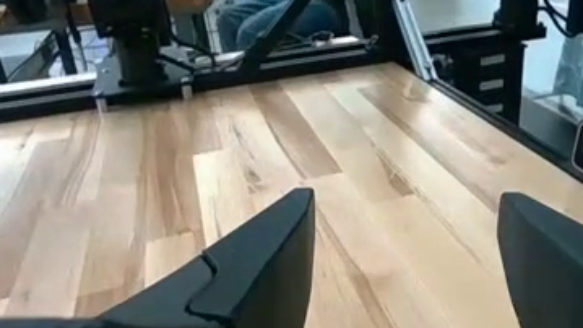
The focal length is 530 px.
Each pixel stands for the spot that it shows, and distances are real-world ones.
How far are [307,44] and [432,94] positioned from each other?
232 mm

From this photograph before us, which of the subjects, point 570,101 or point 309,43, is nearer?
point 309,43

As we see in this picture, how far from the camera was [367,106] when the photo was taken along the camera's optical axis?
55.6 centimetres

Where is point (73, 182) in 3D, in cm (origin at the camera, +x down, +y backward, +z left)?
(1.5, -48.1, 18.4)

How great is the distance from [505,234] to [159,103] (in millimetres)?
569

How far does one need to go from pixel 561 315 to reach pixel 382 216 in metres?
0.304

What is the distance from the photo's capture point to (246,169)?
0.467 m

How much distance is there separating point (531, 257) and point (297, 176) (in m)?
0.361

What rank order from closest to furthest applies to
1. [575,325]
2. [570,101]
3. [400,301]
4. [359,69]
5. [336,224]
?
[575,325], [400,301], [336,224], [359,69], [570,101]

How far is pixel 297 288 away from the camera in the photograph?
8.3 centimetres

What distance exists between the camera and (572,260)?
72 millimetres

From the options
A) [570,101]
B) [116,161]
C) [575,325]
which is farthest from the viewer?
[570,101]

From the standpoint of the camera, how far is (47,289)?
35.9 cm

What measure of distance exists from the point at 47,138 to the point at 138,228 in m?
0.223

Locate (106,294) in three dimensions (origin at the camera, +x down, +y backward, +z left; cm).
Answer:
(8.0, -34.8, 11.3)

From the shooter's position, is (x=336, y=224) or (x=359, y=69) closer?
(x=336, y=224)

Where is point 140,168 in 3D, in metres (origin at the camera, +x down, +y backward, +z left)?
(0.003, -0.489, 0.131)

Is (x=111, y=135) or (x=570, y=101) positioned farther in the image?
(x=570, y=101)

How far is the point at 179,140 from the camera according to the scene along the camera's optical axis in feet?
1.744

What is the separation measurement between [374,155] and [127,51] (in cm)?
33.9

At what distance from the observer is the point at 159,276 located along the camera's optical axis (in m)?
0.357

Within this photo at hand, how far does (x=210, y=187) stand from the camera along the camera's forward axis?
0.446 meters

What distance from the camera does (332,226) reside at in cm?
37.8
